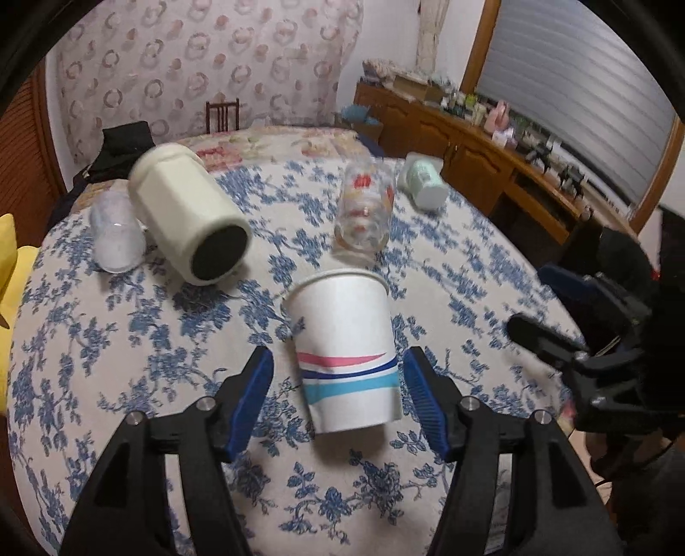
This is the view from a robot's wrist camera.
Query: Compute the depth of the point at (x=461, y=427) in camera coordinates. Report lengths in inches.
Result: 2.7 in
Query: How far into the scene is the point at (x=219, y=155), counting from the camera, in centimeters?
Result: 91.9 cm
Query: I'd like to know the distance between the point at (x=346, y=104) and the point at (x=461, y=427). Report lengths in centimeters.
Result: 236.2 cm
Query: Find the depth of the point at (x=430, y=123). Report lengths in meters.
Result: 1.309 m
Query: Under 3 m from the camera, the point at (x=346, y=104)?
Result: yes
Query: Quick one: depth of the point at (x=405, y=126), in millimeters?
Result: 1486 mm
